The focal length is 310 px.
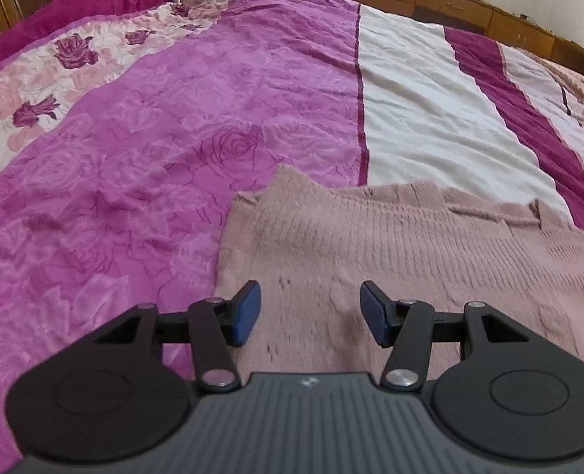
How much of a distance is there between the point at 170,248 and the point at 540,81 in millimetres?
1047

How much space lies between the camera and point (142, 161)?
27.3 cm

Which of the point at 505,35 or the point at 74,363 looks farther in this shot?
the point at 505,35

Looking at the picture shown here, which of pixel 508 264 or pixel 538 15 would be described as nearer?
pixel 508 264

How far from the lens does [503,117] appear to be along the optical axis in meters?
0.469

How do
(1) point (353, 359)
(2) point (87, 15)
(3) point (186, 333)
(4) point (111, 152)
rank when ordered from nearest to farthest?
1. (3) point (186, 333)
2. (1) point (353, 359)
3. (4) point (111, 152)
4. (2) point (87, 15)

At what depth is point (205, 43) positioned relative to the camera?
1.881ft

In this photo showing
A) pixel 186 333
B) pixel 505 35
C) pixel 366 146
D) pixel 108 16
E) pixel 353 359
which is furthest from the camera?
pixel 505 35

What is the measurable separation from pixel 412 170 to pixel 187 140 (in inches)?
9.30

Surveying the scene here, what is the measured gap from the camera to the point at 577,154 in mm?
420

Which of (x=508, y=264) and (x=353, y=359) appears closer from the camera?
(x=353, y=359)

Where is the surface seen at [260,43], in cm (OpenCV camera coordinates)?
(-7.4, -42.0, 58.9)

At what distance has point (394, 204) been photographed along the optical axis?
26.7 cm

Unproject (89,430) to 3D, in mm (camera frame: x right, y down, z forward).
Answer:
(-38, 37, 41)

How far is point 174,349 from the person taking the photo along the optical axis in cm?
16.6

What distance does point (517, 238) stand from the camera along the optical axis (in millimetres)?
249

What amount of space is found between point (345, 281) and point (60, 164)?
0.310 meters

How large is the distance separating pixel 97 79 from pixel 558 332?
694 millimetres

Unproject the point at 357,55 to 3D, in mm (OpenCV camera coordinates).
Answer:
(135, -381, 570)

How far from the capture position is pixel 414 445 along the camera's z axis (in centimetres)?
4.2

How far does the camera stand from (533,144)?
0.408 meters

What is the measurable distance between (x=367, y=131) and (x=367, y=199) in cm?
13.9

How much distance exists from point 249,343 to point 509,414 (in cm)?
14.1
